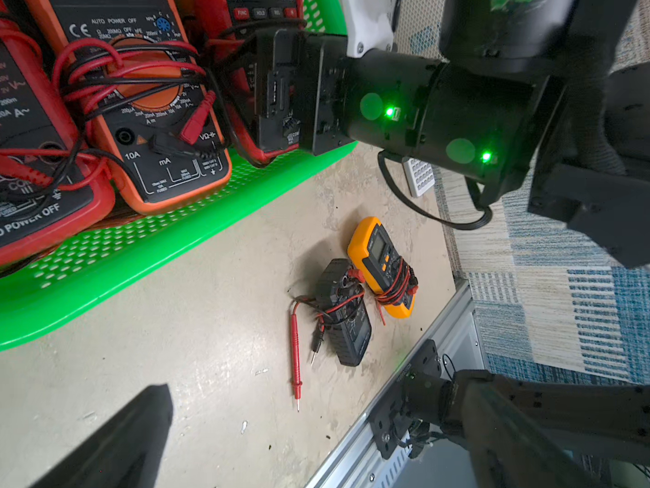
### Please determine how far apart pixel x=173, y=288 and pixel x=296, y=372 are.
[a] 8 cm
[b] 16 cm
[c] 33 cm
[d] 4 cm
[b] 16 cm

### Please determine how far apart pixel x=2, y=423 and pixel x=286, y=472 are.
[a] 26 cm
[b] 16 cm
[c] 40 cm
[a] 26 cm

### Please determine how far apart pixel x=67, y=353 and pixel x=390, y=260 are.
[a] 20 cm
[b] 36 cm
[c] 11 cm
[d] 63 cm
[b] 36 cm

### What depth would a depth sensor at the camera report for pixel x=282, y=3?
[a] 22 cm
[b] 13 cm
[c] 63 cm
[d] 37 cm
[a] 22 cm

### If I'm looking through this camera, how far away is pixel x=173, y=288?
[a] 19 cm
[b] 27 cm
[b] 27 cm

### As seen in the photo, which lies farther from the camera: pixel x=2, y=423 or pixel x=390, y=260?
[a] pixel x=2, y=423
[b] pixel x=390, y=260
[b] pixel x=390, y=260

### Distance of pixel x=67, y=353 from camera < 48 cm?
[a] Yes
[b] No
[a] Yes

